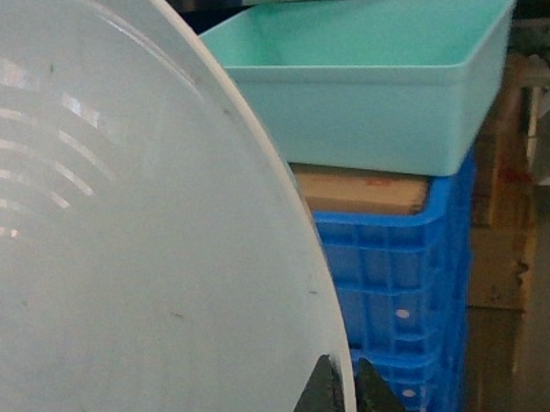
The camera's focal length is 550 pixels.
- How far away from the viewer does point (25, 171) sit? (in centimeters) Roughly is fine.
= 12
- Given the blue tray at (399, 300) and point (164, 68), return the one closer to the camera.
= point (164, 68)
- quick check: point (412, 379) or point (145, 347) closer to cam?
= point (145, 347)
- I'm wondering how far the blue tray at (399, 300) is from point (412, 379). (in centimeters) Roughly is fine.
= 9
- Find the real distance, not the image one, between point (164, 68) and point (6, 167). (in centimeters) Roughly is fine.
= 5
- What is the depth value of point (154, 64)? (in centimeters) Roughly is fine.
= 10
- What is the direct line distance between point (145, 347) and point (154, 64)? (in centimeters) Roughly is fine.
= 6
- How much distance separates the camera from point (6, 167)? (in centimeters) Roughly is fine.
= 12
